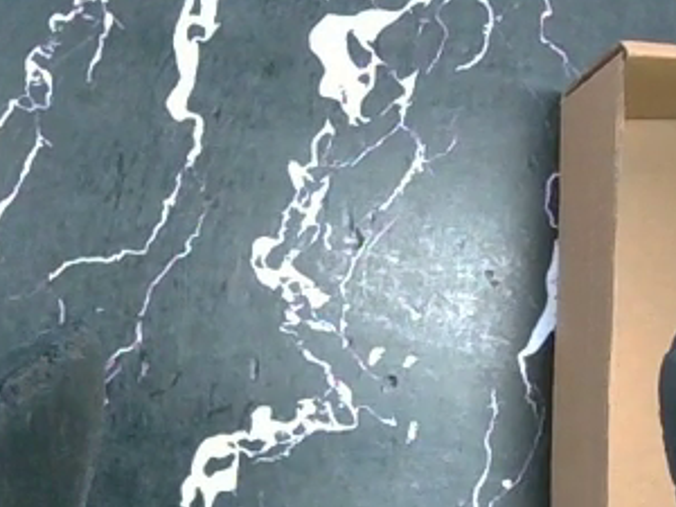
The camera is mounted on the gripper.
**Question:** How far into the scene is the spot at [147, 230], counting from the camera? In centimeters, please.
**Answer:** It's roughly 33 cm from the lens.

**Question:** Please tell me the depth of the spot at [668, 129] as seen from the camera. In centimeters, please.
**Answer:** Roughly 35 cm from the viewpoint.

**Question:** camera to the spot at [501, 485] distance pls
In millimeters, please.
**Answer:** I'd estimate 330 mm.

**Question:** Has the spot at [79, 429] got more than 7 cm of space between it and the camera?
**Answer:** yes

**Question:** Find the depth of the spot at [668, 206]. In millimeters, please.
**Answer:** Roughly 343 mm.

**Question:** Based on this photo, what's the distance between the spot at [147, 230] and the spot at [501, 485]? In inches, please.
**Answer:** My estimate is 6 in.

